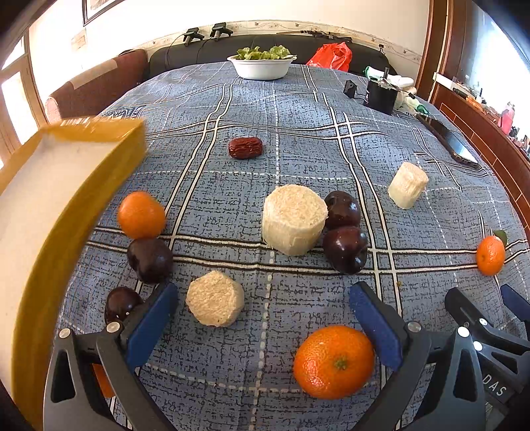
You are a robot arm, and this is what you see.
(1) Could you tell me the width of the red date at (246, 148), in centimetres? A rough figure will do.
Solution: 2 cm
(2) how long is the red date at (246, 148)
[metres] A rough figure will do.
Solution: 0.03 m
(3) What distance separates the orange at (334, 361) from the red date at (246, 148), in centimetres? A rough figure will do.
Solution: 17 cm
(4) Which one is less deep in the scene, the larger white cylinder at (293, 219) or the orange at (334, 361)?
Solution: The orange
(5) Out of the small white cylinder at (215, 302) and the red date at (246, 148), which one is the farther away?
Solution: The red date
